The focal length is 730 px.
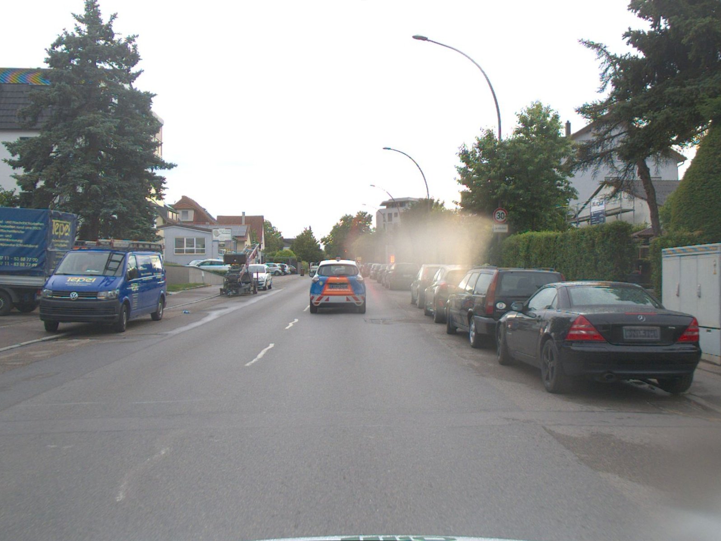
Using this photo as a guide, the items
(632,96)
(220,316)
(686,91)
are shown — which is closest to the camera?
(686,91)

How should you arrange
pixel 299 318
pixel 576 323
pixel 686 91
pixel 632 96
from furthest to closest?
pixel 299 318 > pixel 632 96 > pixel 686 91 > pixel 576 323

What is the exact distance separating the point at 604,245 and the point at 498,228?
40.2ft

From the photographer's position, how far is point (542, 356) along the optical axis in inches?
370

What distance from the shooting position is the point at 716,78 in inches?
584

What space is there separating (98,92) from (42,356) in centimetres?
1896

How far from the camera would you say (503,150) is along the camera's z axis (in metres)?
27.6

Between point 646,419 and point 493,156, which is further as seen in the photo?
point 493,156

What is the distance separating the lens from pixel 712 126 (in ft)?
43.5

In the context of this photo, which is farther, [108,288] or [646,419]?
[108,288]

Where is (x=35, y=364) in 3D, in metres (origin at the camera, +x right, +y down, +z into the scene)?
(-5.09, 1.40, 11.42)

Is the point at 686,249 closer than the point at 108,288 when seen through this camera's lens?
Yes

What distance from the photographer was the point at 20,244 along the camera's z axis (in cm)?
2098

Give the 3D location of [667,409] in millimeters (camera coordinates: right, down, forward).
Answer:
(3223, 1388, 7648)

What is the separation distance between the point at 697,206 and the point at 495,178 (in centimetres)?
1485

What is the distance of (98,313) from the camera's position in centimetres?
1670

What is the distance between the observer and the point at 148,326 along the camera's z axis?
1827 cm

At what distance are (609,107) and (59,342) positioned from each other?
15.2 meters

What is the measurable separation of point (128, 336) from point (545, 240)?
39.8 feet

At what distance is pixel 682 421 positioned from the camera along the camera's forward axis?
23.0ft

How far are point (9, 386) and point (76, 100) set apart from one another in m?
21.4

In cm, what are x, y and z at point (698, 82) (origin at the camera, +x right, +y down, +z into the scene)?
(707, -374, 1520)

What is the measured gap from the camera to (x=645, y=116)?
15.8 m
